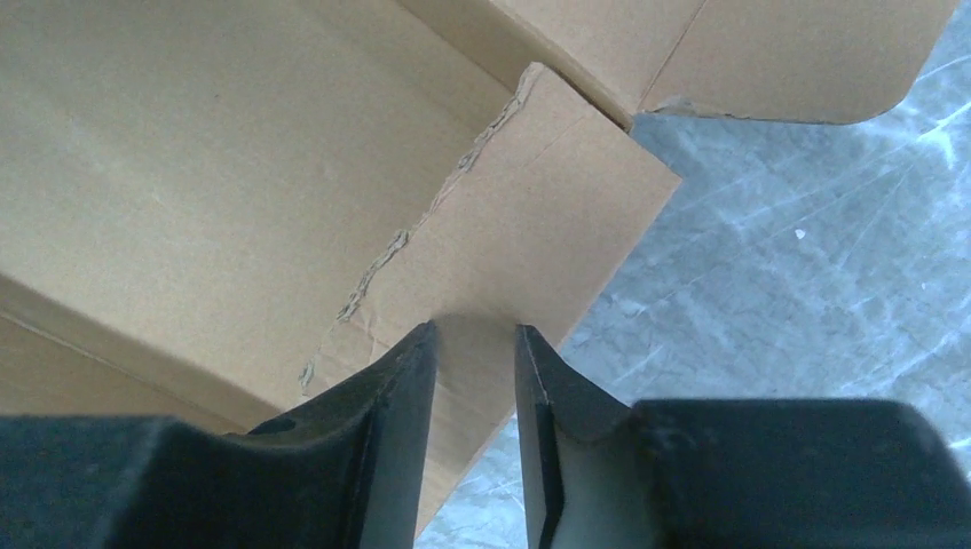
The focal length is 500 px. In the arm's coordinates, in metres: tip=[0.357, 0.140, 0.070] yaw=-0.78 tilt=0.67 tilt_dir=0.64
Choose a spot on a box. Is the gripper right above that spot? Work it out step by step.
Box: at (241, 233)
Where the gripper would land: (475, 334)
Gap right in the image ≈ -0.085 m
Gap up in the image ≈ 0.024 m
Image right, in the arm's axes = (cos(yaw), sin(yaw)) = (cos(-0.78), sin(-0.78)) = (0.711, -0.703)
Image up, in the arm's axes = (-sin(yaw), cos(yaw)) = (0.703, 0.711)
Move = gap right × image right + gap up × image up = -0.085 × (0.711, -0.703) + 0.024 × (0.703, 0.711) = (-0.044, 0.077) m
Target = tip + move = (0.357, 0.140) + (-0.044, 0.077) = (0.313, 0.217) m
Length of the move = √((-0.044)² + 0.077²) = 0.089 m
Lined up (within 0.02 m)? 0.089 ≥ 0.02, so no
